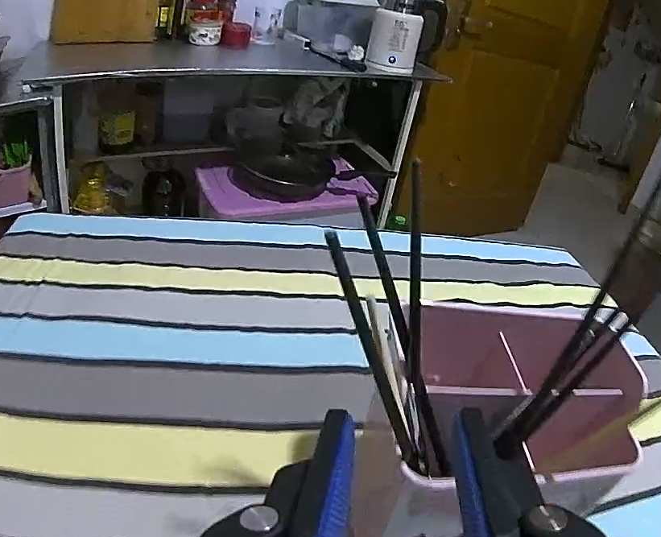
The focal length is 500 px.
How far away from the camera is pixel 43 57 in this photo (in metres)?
1.060

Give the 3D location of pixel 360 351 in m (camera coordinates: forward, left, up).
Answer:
(0.414, -0.025, -0.070)

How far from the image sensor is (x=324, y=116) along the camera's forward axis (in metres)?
1.660

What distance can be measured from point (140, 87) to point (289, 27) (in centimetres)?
53.2

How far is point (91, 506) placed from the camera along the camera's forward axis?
0.262 m

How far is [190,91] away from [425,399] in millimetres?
1418

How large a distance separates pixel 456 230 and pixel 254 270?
166.0 cm

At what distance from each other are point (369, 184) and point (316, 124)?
28.4cm

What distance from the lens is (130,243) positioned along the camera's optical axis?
51.7cm

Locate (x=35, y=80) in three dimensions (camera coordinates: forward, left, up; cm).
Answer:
(90.5, 66.7, 41.8)

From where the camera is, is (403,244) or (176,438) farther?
(403,244)

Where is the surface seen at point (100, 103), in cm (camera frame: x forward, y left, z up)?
(129.0, 68.6, 48.3)

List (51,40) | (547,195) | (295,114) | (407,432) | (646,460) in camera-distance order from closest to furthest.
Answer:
(407,432)
(646,460)
(51,40)
(295,114)
(547,195)

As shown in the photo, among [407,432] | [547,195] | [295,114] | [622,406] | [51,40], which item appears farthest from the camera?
[547,195]

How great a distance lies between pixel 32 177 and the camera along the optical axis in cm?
103.5

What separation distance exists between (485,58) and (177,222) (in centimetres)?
138.4

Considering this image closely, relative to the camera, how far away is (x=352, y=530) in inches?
11.36

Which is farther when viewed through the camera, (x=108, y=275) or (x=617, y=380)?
(x=108, y=275)

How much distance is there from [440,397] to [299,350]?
0.615 ft

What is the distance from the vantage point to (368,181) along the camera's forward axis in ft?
5.284

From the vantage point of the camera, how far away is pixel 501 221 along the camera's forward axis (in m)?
2.169

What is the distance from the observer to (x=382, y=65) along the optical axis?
1.315 metres

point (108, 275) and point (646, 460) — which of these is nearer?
point (646, 460)
